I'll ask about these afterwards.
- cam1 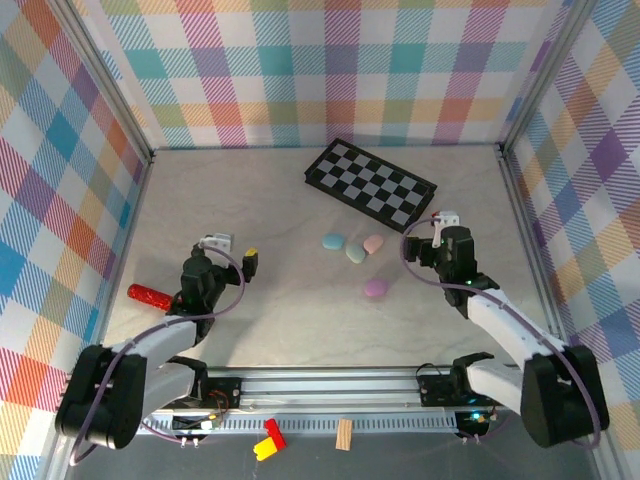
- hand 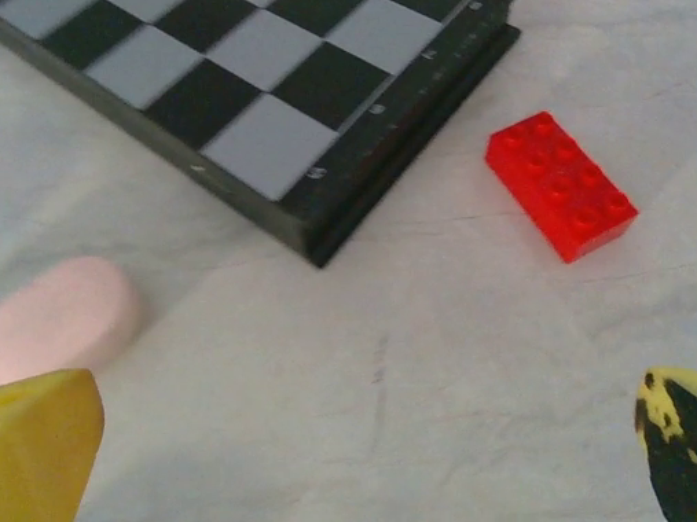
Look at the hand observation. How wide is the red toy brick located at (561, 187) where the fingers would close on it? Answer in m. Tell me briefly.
Somewhere near 0.035 meters.
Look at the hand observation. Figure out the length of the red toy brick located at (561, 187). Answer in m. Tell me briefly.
My estimate is 0.063 meters.
